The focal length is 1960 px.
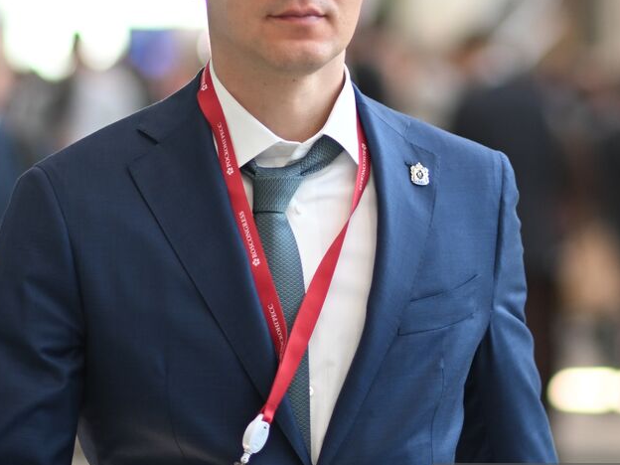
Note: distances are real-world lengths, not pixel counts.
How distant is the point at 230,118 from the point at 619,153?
9.73 m

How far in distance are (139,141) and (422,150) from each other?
13.9 inches

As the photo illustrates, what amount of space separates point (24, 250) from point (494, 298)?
1.89 ft

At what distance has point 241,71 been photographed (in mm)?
2348

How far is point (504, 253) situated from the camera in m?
2.41

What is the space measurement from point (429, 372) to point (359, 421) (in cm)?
11

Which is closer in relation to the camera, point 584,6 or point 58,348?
point 58,348

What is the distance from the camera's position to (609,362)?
1293cm

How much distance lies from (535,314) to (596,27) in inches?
1053

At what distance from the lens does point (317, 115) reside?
2.37 metres

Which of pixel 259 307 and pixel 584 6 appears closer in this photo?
pixel 259 307

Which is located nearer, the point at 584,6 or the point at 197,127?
the point at 197,127

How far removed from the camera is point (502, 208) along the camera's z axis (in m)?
2.45

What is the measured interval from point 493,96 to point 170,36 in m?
20.3

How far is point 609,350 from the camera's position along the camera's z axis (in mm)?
12917

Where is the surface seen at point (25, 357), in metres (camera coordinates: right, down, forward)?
(-0.32, 0.14, 2.22)

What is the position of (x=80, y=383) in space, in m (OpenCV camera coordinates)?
(-0.27, 0.18, 2.29)

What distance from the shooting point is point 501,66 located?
408 inches

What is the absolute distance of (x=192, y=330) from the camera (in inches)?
87.9

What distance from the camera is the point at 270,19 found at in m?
2.26

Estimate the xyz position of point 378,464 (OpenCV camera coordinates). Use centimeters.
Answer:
(8, 27, 226)
